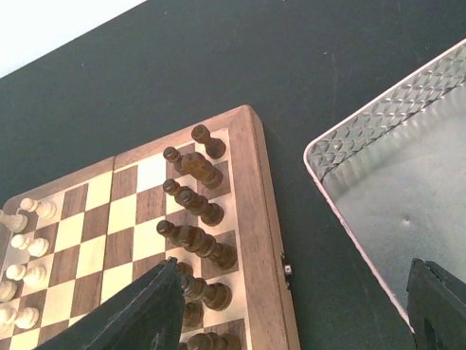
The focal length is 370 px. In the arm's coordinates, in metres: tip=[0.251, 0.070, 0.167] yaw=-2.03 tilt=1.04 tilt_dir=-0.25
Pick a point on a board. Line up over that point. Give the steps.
Board: pixel (112, 203)
Going straight down, the gripper lands at: (381, 339)
Gap right in the picture ≈ -0.216 m
Gap up in the picture ≈ 0.111 m
Picture right, in the arm's axes = (cos(yaw), sin(yaw)) = (cos(-2.03), sin(-2.03)) = (-0.443, -0.896)
Picture up, in the arm's axes = (-sin(yaw), cos(yaw)) = (0.896, -0.443)
Move = gap right * picture right + gap up * picture up = -0.216 * (-0.443, -0.896) + 0.111 * (0.896, -0.443) = (0.195, 0.144) m
Goal = tip + move = (0.251, 0.070) + (0.195, 0.144) = (0.446, 0.214) m
Distance to move = sqrt(0.195^2 + 0.144^2) = 0.242 m
Lined up already (within 0.02 m)? 0.242 >= 0.02, so no
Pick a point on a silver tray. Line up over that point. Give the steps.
Silver tray: pixel (459, 172)
Going straight down, the gripper lands at: (381, 339)
Gap right in the picture ≈ 0.066 m
Gap up in the picture ≈ 0.102 m
Picture right, in the arm's axes = (cos(yaw), sin(yaw)) = (cos(-2.03), sin(-2.03)) = (-0.443, -0.896)
Picture up, in the arm's axes = (-sin(yaw), cos(yaw)) = (0.896, -0.443)
Move = gap right * picture right + gap up * picture up = 0.066 * (-0.443, -0.896) + 0.102 * (0.896, -0.443) = (0.062, -0.104) m
Goal = tip + move = (0.251, 0.070) + (0.062, -0.104) = (0.313, -0.034) m
Distance to move = sqrt(0.062^2 + (-0.104)^2) = 0.121 m
Lined up already (within 0.02 m)? 0.121 >= 0.02, so no
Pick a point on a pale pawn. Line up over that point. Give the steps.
Pale pawn: pixel (44, 208)
Going straight down, the gripper lands at: (381, 339)
Gap right in the picture ≈ -0.288 m
Gap up in the picture ≈ 0.112 m
Picture right, in the arm's axes = (cos(yaw), sin(yaw)) = (cos(-2.03), sin(-2.03)) = (-0.443, -0.896)
Picture up, in the arm's axes = (-sin(yaw), cos(yaw)) = (0.896, -0.443)
Move = gap right * picture right + gap up * picture up = -0.288 * (-0.443, -0.896) + 0.112 * (0.896, -0.443) = (0.228, 0.208) m
Goal = tip + move = (0.251, 0.070) + (0.228, 0.208) = (0.479, 0.278) m
Distance to move = sqrt(0.228^2 + 0.208^2) = 0.309 m
Lined up already (within 0.02 m)? 0.309 >= 0.02, so no
